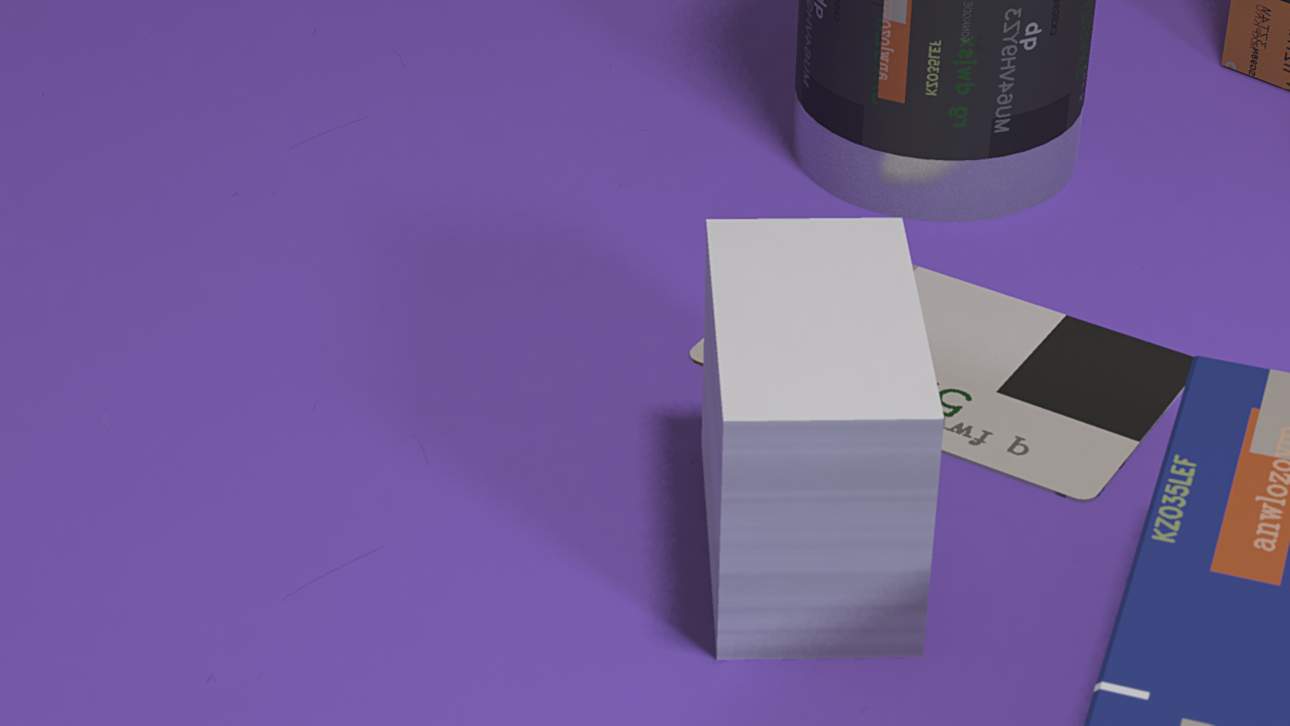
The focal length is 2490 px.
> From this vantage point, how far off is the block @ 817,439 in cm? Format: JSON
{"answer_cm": 38.8}
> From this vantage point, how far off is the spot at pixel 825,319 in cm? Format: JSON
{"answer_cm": 40.9}
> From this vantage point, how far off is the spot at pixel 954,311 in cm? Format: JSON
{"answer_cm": 49.8}
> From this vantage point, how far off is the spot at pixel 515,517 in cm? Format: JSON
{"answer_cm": 44.4}
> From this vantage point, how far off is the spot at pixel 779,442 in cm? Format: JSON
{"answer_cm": 38.8}
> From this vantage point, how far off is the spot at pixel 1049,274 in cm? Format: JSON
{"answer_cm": 51.2}
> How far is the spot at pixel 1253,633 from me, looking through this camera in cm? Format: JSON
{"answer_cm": 36.0}
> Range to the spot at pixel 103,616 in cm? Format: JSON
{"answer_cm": 42.2}
